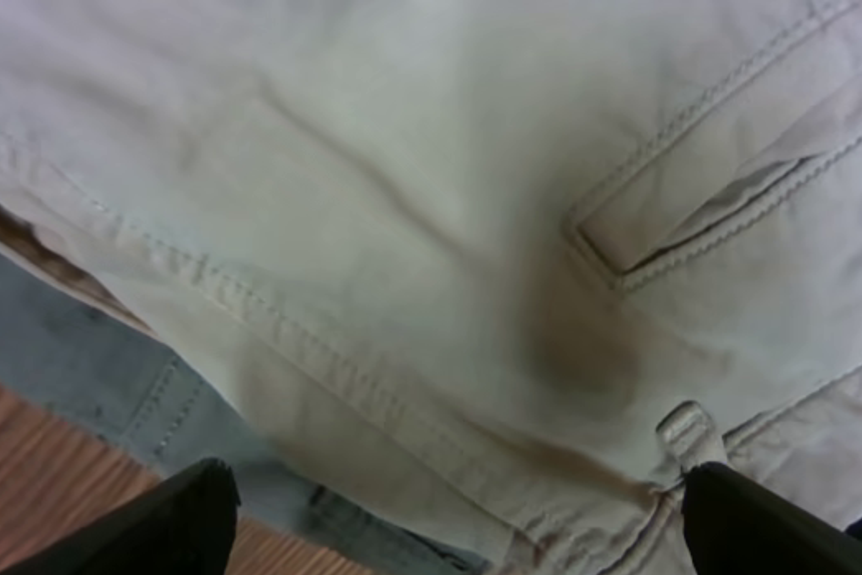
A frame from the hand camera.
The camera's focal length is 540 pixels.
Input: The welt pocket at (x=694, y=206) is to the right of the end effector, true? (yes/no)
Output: yes
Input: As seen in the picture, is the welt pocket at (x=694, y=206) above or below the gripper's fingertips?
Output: above
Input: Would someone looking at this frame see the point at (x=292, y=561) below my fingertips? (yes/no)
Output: yes
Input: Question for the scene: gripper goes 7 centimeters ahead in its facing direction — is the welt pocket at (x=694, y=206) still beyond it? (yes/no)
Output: no
